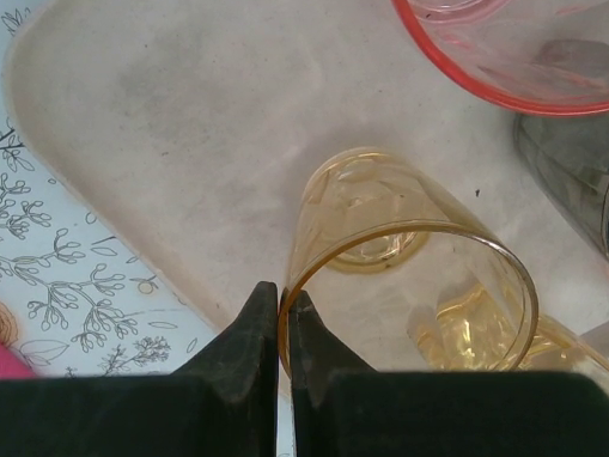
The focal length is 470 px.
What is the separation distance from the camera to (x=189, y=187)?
0.193 m

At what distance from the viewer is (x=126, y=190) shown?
0.634ft

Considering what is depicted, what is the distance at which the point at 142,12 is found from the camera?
163 millimetres

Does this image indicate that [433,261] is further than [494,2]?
Yes

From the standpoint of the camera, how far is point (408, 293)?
217mm

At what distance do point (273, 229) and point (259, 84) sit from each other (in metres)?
0.061

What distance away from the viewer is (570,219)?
0.155 meters

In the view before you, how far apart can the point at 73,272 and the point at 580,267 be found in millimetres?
237

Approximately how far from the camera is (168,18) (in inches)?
6.48

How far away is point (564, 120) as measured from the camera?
149 mm

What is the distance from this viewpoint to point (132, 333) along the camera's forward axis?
23.0 cm

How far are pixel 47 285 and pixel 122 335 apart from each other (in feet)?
0.143

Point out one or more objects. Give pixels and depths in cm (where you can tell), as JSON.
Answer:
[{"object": "amber glass", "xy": [410, 272]}, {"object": "pale pink-beige tray", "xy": [164, 104], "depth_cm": 17.8}]

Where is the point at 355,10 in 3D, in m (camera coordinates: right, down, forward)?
(0.018, -0.077, 0.167)

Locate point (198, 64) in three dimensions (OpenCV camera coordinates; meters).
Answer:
(-0.039, -0.061, 0.172)

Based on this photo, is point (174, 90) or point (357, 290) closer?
point (174, 90)

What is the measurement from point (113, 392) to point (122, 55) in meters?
0.165

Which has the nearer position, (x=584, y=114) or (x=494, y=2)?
(x=584, y=114)
